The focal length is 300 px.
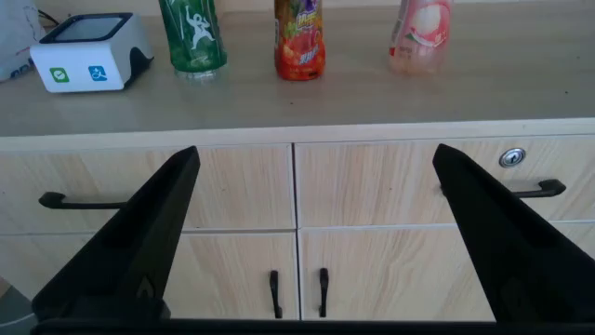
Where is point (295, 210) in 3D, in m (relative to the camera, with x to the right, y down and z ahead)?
(-0.001, 0.042, 0.303)

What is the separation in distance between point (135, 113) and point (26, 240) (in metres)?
0.20

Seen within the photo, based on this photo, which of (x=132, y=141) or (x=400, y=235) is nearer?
(x=132, y=141)

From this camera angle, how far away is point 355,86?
29.9cm

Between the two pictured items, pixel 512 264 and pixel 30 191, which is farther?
pixel 30 191

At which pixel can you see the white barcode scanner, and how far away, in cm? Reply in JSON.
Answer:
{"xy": [85, 63], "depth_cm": 29.3}

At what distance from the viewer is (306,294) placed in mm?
417

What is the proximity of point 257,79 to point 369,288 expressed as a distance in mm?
304

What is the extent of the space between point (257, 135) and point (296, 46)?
0.339ft

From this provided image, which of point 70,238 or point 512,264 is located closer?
point 512,264

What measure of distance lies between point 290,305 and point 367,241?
17.7cm

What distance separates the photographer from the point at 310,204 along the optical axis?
11.70 inches

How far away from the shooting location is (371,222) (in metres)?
0.32

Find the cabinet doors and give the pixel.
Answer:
(381,205)

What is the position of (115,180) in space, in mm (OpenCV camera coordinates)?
(-159, 10, 265)

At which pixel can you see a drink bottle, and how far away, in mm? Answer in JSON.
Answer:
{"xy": [299, 39], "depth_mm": 285}

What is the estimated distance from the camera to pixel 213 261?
359mm

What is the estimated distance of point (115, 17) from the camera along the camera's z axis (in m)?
0.36

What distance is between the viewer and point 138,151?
0.24 m

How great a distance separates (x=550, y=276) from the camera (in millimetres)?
66
